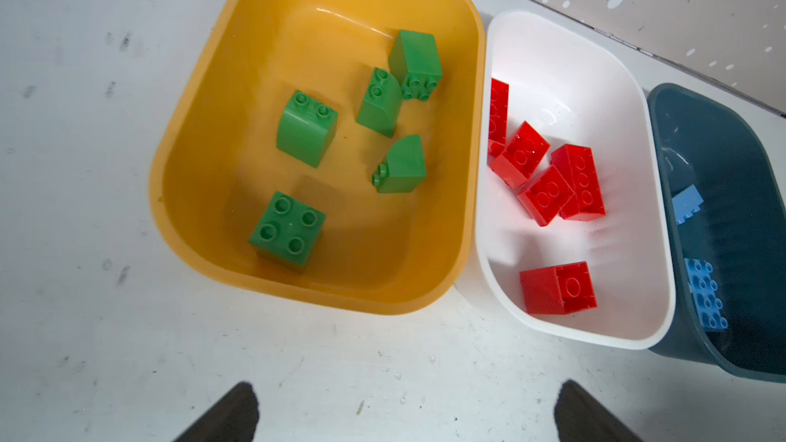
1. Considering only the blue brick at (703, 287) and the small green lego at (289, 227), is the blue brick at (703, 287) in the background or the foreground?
The background
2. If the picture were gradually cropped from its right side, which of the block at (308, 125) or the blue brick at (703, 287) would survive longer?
The block
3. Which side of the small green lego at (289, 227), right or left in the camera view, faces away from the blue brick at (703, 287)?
Left
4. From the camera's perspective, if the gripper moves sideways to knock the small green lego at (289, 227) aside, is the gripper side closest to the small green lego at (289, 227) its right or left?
Left
